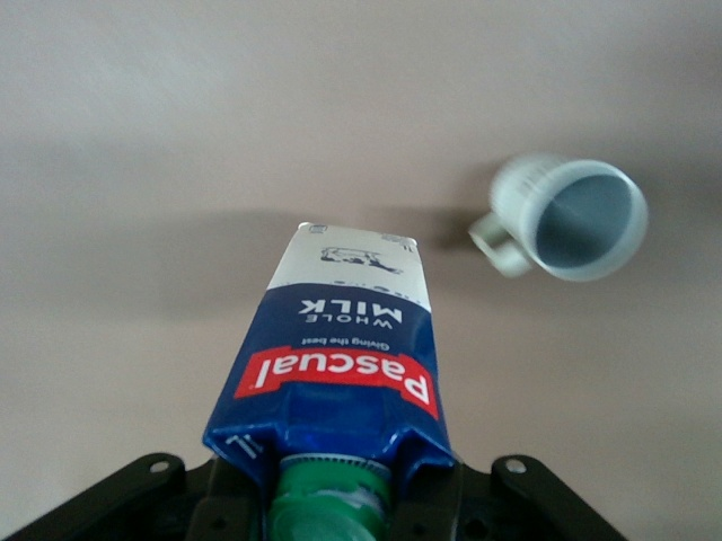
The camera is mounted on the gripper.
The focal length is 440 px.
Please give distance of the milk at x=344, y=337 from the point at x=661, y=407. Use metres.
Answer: My estimate is 0.509 metres.
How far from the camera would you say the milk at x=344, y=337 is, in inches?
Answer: It's about 5.1 inches away.
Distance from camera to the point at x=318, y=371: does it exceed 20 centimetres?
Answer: No.
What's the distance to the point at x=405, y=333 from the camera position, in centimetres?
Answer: Approximately 13.8 centimetres.
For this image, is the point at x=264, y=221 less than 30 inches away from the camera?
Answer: Yes.
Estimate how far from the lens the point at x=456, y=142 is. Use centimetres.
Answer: It's roughly 37.9 centimetres from the lens.
